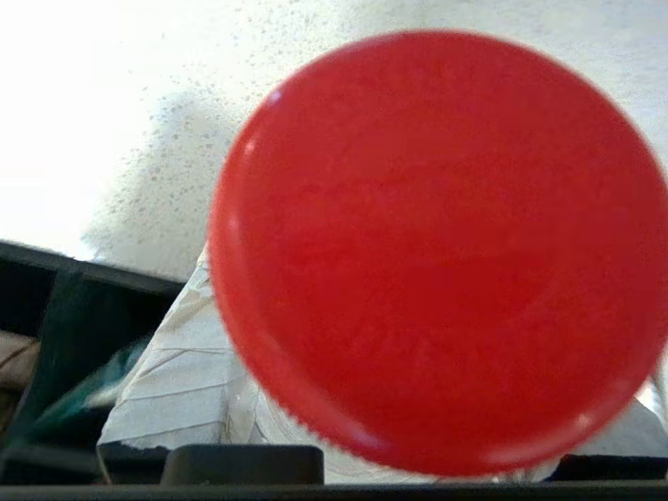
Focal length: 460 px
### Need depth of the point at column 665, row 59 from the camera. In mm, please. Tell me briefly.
About 302 mm from the camera.

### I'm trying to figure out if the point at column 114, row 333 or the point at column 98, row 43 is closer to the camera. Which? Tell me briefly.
The point at column 114, row 333 is closest.

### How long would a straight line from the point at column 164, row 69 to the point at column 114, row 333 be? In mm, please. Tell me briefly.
They're about 198 mm apart.

